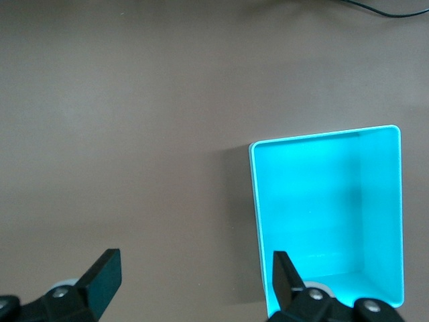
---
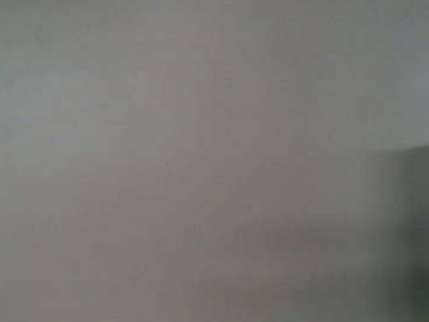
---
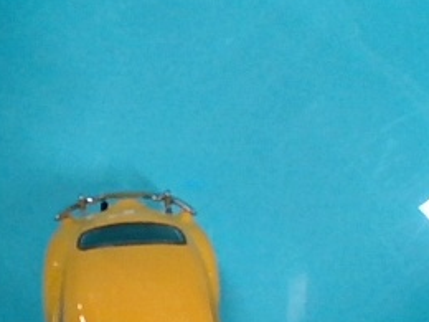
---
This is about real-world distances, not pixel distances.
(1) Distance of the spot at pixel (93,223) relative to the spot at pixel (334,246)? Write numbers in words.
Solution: nine centimetres
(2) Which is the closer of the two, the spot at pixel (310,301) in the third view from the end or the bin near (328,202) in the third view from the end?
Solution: the spot at pixel (310,301) in the third view from the end
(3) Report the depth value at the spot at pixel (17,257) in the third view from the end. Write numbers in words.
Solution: fifty-three centimetres
